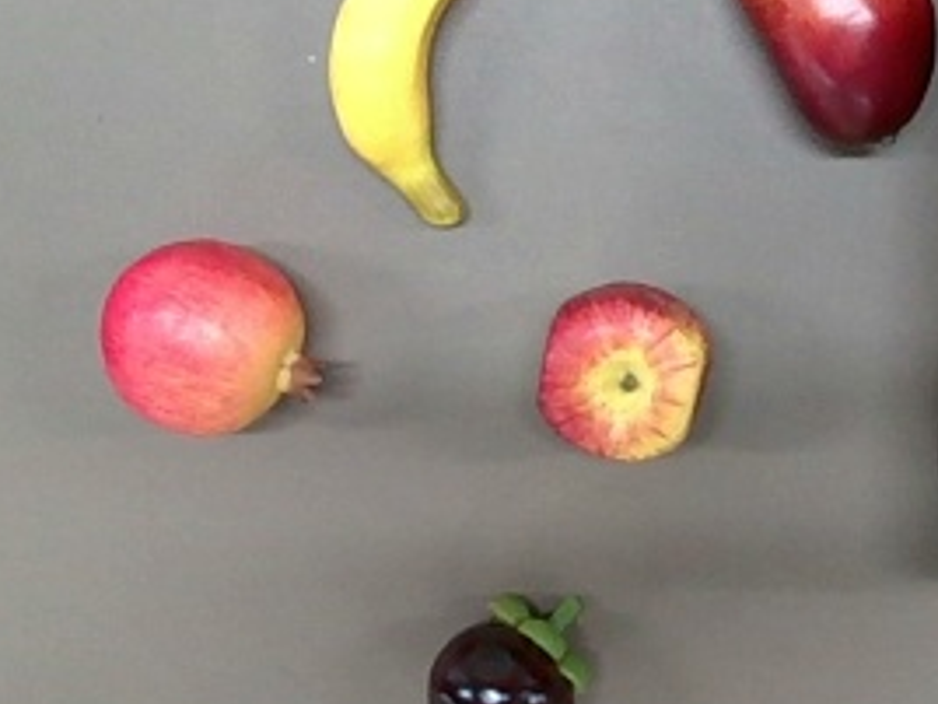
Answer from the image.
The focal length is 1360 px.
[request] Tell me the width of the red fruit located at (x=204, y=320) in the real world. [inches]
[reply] 3.0 in.
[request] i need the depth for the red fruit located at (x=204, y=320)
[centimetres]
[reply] 50.8 cm.
